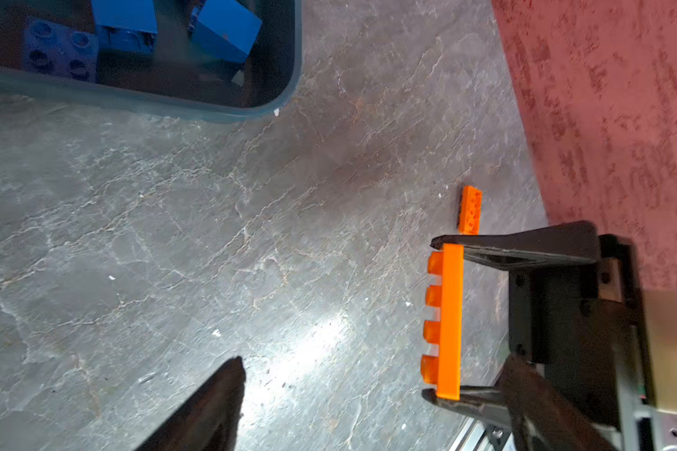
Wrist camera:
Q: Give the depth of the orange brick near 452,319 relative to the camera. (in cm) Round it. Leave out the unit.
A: 14
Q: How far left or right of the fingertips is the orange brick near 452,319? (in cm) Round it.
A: right by 4
